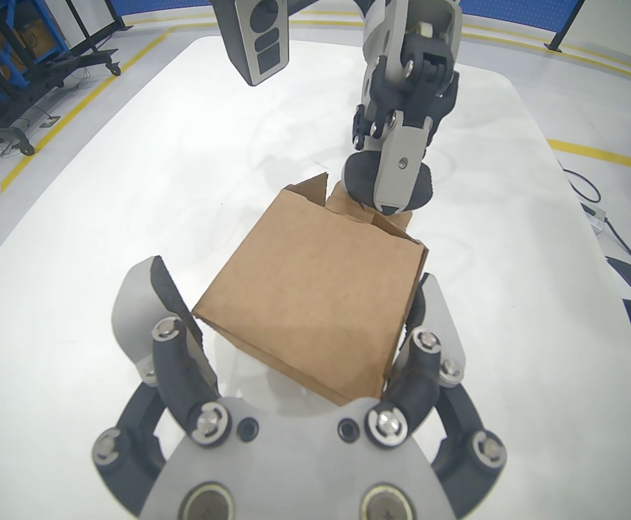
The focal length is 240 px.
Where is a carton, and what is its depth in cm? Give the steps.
Pixel: (316, 296)
Opposite edges: (246, 236), (403, 326)
Apparent span = √((403 − 246)² + (326 − 236)²) = 181 px
Real span ≈ 8.3 cm
Depth = focal length × real span / apparent span = 240 × 8.3 / 181 = 11.0 cm
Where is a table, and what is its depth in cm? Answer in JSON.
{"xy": [99, 172], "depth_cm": 25.4}
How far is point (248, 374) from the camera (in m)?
0.16
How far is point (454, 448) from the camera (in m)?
0.07
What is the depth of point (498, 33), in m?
1.92
